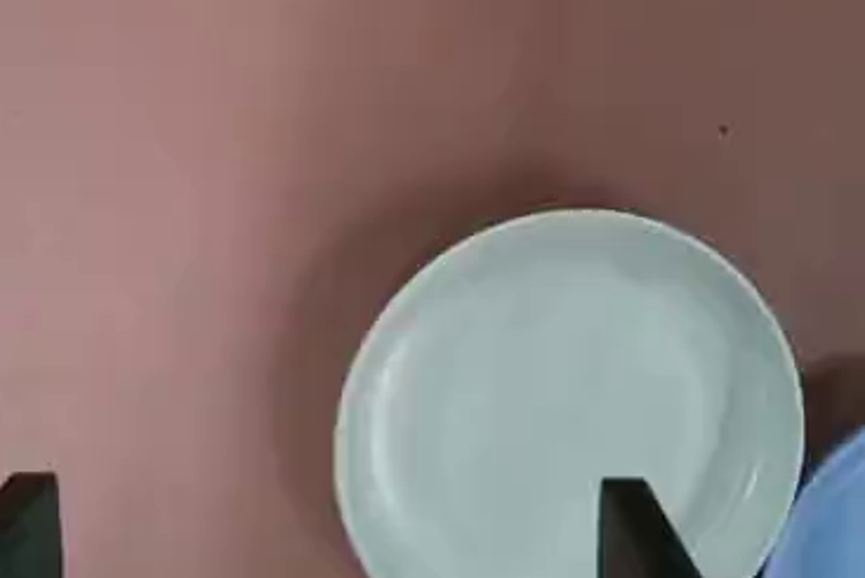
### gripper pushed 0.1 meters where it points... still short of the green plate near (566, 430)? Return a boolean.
true

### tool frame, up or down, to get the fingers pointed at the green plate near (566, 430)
down

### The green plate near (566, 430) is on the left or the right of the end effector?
right

